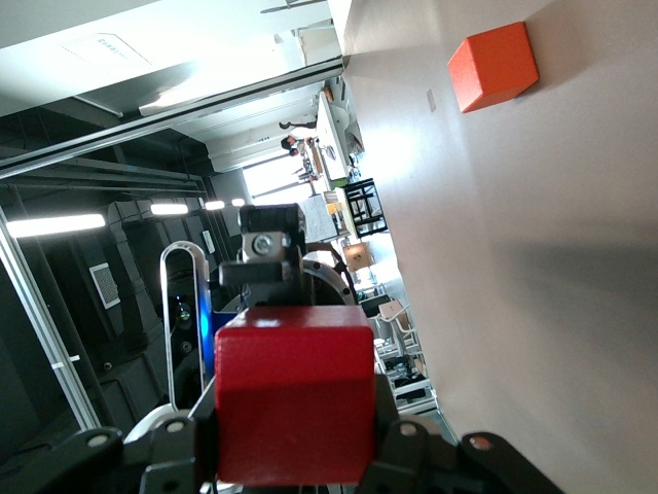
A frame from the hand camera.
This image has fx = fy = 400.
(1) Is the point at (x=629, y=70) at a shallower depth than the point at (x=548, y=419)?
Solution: Yep
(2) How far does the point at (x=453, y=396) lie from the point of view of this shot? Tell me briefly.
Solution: Depth: 102.2 cm.
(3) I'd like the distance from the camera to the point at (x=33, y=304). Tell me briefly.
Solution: Around 130.6 cm.
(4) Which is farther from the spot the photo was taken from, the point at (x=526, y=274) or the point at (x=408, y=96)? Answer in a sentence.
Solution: The farther one is the point at (x=408, y=96).
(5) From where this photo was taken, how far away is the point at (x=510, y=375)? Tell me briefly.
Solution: Approximately 57.3 cm.
